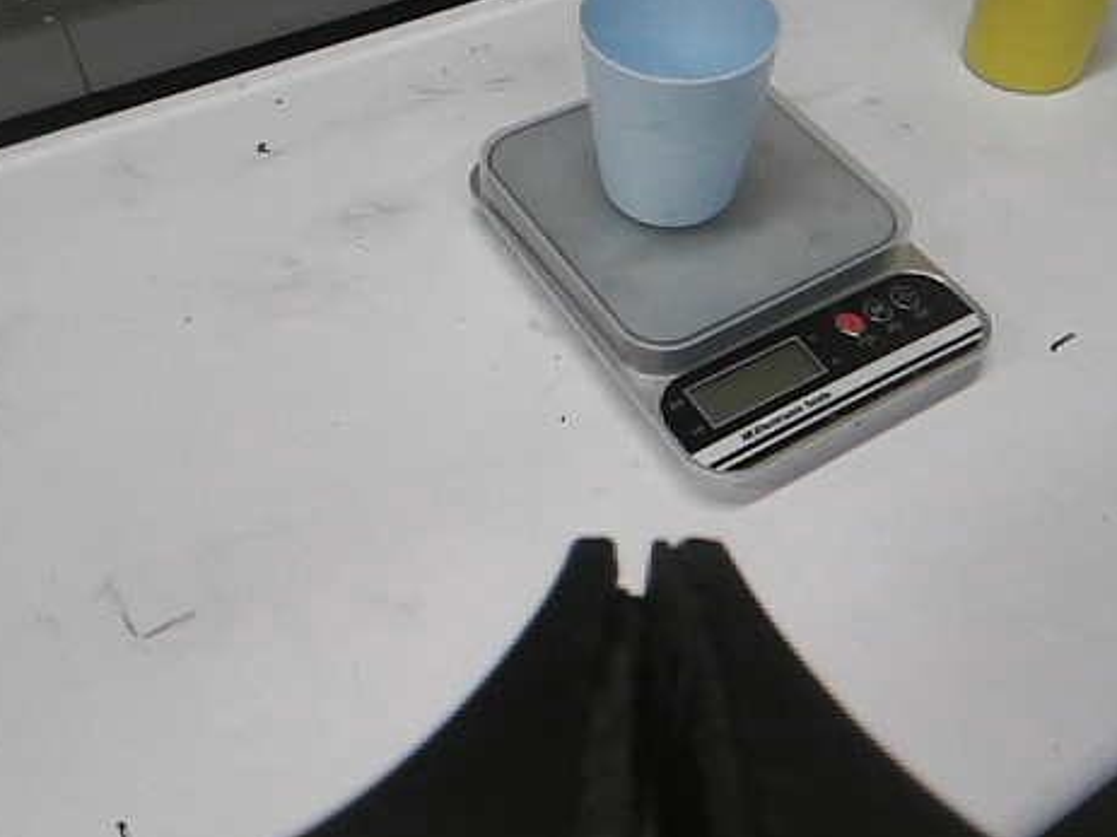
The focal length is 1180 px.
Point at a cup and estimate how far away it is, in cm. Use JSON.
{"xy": [683, 34], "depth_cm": 46.6}
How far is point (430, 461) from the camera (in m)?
0.446
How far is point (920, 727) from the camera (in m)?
0.385
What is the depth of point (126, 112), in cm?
57.2
